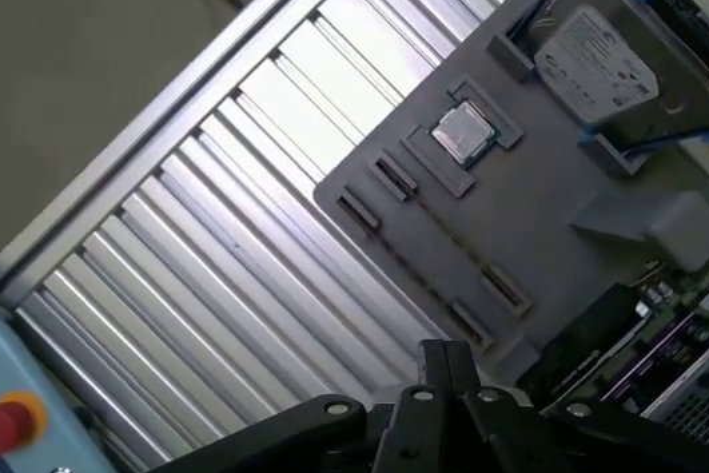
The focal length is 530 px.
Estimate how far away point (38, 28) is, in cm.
114.9
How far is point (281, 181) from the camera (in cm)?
37.7
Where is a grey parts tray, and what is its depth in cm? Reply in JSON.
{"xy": [461, 195], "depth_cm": 37.0}
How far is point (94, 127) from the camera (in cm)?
114.9
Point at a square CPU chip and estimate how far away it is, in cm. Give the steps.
Pixel: (463, 131)
Endpoints: (445, 113), (482, 150)
Apparent size = √((482 - 445)² + (150 - 113)²) = 52 px
Actual size ≈ 3.5 cm
Distance from the camera = focal length · actual size / apparent size = 530 · 3.5 / 52 = 35.7 cm
